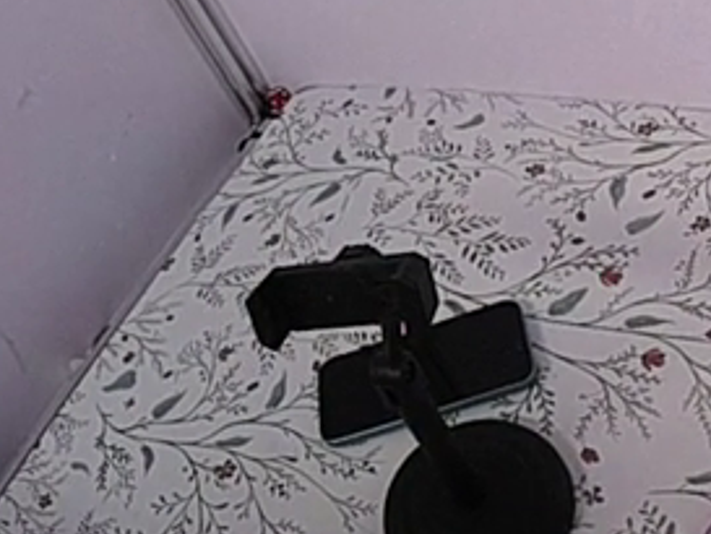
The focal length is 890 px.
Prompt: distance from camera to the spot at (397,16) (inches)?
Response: About 29.3 in

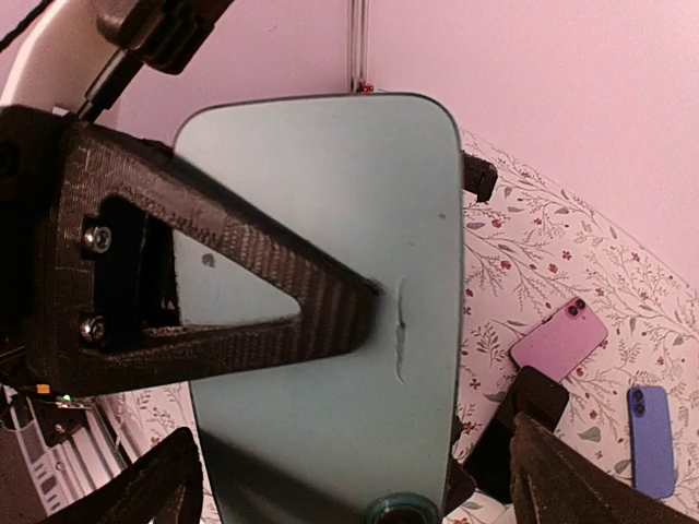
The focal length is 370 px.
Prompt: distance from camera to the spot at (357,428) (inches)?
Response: About 3.4 in

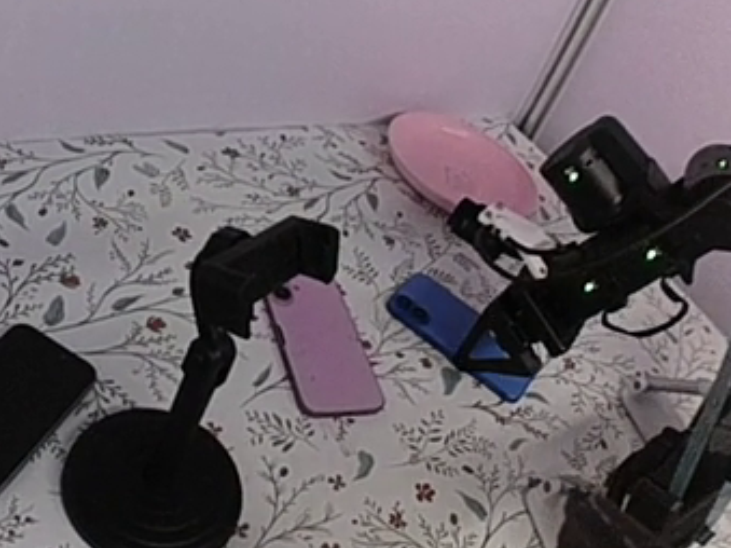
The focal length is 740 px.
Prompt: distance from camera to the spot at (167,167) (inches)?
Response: About 26.4 in

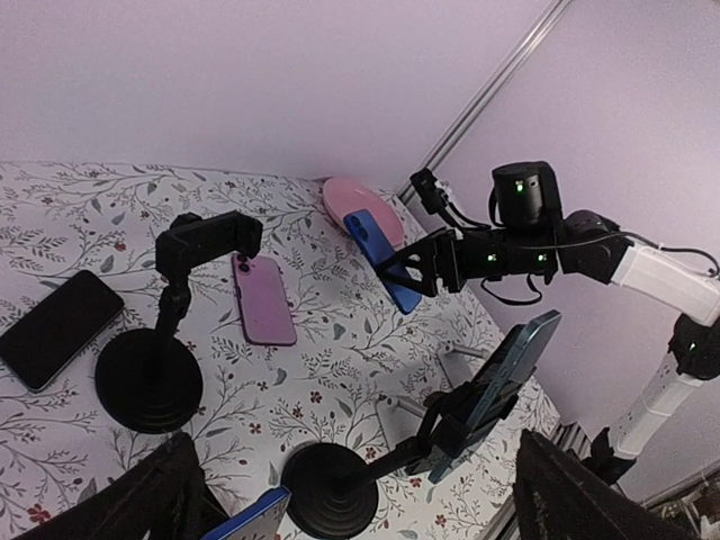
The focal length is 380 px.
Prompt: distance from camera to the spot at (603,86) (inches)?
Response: About 26.1 in

